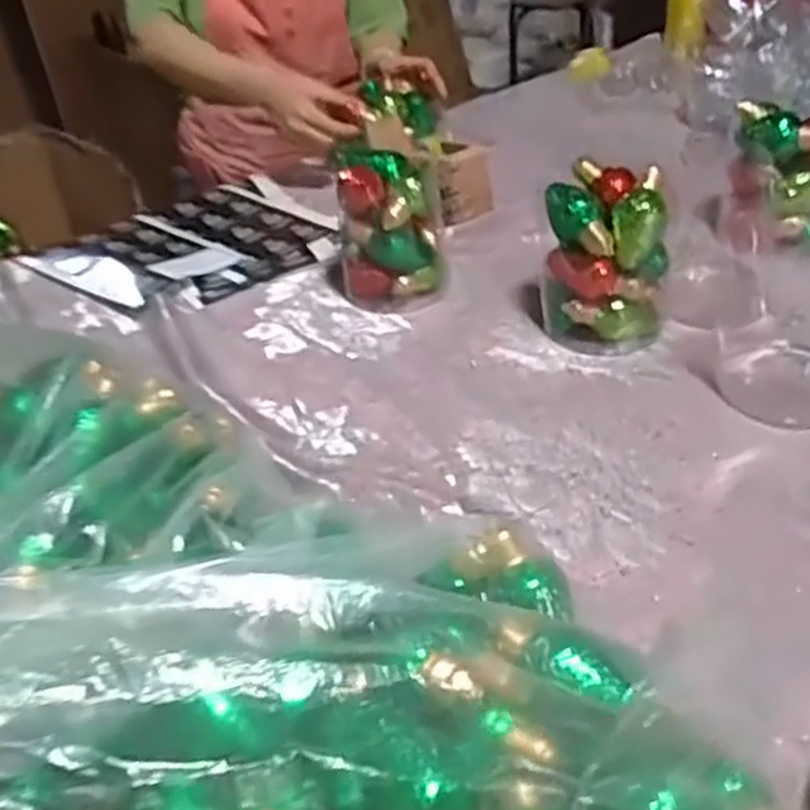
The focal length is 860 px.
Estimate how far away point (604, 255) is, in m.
0.82
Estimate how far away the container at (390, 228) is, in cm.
97.5
